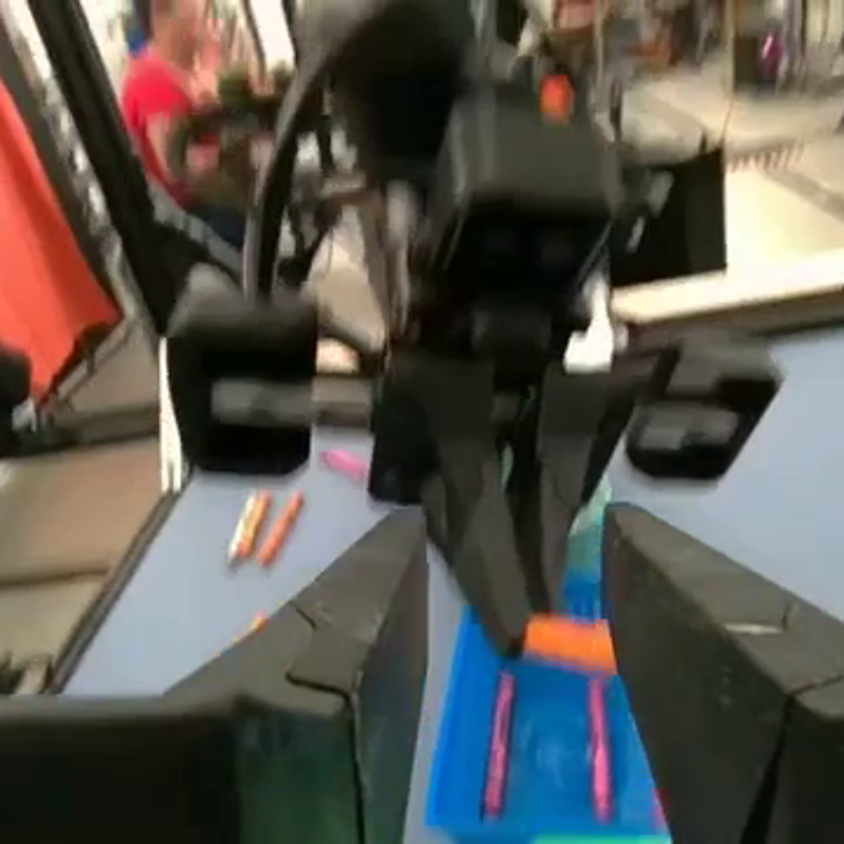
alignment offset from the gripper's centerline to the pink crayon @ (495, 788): right by 1 in; down by 10 in
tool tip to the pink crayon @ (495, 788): 12 in
